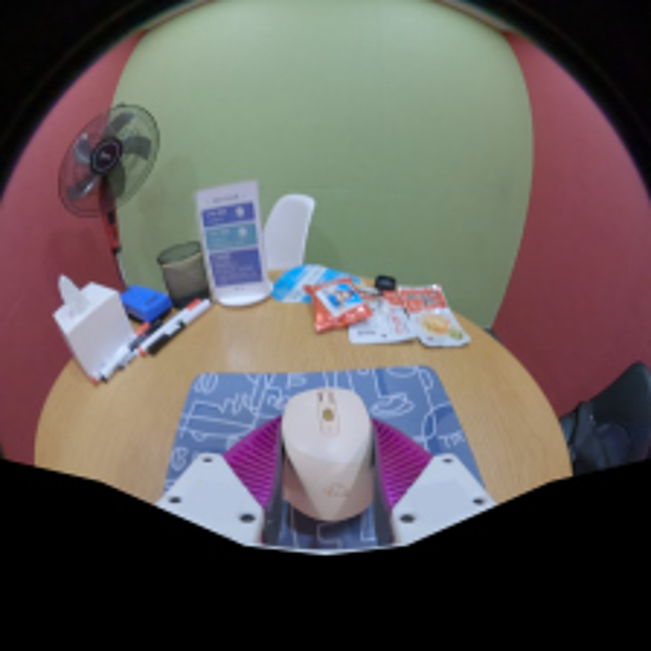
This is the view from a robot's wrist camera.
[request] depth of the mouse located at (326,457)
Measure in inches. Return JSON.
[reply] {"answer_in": 4.5}
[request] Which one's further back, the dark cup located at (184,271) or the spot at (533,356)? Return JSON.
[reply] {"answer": "spot at (533,356)"}
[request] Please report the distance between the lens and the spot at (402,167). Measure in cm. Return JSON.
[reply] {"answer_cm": 93.7}
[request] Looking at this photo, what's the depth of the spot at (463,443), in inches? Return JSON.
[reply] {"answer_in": 8.4}
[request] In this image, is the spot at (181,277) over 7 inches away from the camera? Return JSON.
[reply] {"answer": true}
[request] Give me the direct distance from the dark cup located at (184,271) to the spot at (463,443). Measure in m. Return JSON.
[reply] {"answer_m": 0.461}
